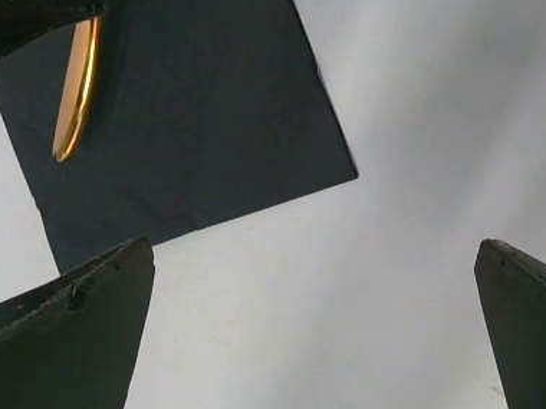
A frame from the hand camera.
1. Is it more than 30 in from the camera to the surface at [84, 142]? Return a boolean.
false
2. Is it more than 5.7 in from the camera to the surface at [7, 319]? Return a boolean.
false
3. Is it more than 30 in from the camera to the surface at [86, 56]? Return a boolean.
false
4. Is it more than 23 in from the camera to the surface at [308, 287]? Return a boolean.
false
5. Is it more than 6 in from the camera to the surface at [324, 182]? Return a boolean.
true
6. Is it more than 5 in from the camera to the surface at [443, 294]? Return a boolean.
true
